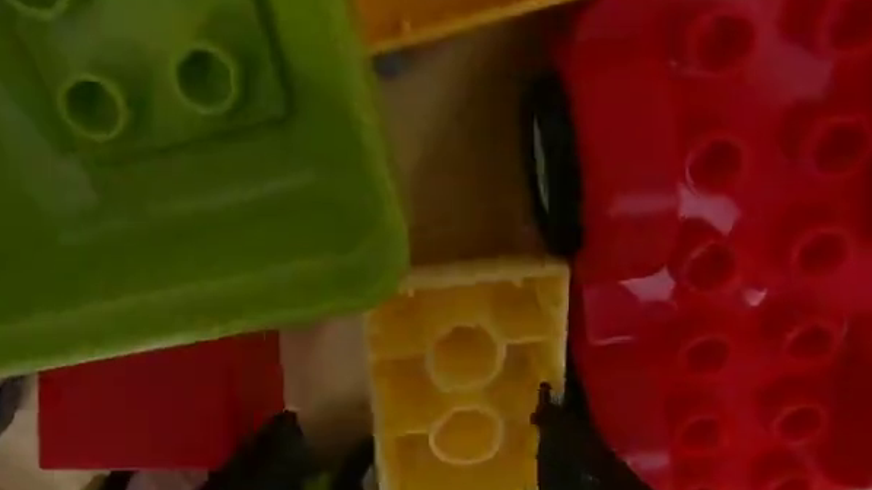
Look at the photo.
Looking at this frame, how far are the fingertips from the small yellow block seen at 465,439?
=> 8 millimetres
